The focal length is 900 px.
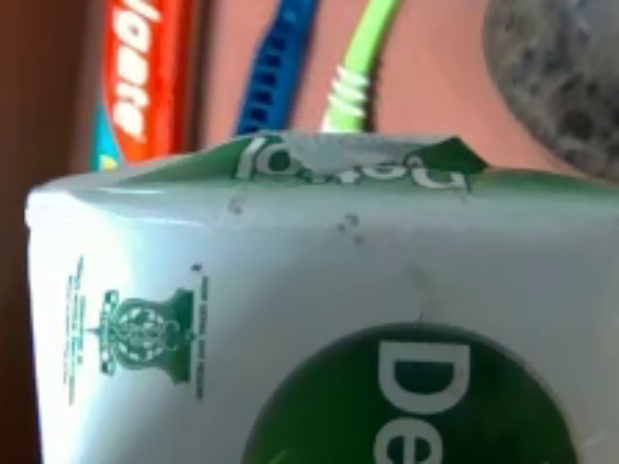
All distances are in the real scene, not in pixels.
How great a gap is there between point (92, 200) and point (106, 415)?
17 mm

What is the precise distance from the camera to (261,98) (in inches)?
8.77

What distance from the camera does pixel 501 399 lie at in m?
0.069

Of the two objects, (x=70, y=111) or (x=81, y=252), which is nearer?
(x=81, y=252)

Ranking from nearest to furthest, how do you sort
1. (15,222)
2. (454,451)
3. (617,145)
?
(454,451)
(617,145)
(15,222)

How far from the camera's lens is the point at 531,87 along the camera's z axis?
0.396ft

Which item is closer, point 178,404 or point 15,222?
point 178,404

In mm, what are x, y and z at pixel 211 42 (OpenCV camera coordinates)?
(-24, -47, 227)

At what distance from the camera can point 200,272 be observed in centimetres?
7.1

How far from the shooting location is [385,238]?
7.0cm

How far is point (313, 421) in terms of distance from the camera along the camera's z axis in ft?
0.227

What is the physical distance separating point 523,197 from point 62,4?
0.585 feet

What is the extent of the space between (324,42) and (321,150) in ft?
0.474

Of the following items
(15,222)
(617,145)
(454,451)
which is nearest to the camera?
(454,451)

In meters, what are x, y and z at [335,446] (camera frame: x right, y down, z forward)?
(0.002, 0.017, 0.069)

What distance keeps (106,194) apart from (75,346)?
12mm

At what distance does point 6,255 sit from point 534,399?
176 millimetres

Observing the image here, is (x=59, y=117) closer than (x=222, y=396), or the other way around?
(x=222, y=396)

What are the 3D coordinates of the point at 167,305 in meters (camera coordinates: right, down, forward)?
(-0.011, 0.006, 0.071)

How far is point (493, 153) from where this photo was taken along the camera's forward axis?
20.9 centimetres

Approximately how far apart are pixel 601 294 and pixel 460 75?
0.484 feet

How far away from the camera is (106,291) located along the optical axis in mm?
71

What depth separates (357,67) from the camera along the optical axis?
215 mm
